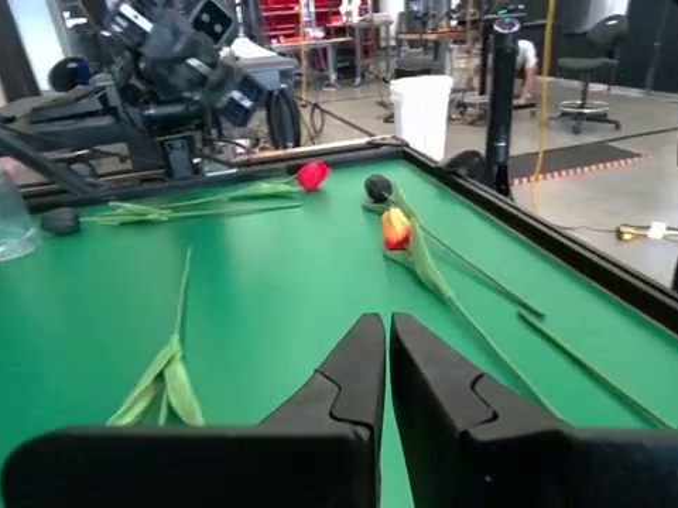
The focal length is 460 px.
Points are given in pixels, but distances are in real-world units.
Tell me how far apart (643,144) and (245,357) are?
14.347ft

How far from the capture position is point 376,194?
2.015ft

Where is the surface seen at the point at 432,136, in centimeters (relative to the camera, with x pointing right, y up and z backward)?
(77.6, 97.4, -376.1)

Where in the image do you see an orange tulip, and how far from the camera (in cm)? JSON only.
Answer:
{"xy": [396, 230], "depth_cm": 47.4}

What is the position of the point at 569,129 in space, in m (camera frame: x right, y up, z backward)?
(2.209, 1.196, -4.317)

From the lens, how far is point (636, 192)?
289.5cm

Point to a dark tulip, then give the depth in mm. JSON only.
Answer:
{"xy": [377, 189], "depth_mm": 609}

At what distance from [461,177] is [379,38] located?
5713mm

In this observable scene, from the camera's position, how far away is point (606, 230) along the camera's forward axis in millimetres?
2444

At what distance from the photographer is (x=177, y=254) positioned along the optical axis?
52.3cm

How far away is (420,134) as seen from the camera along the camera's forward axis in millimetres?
3739

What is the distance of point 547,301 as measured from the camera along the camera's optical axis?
15.37 inches

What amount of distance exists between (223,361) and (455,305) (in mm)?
197

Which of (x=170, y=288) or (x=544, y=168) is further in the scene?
(x=544, y=168)

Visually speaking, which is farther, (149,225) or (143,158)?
(143,158)

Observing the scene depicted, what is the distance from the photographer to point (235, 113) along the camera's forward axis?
55.4cm

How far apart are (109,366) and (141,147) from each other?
0.864m

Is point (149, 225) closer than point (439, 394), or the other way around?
point (439, 394)

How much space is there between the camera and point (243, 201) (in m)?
0.670
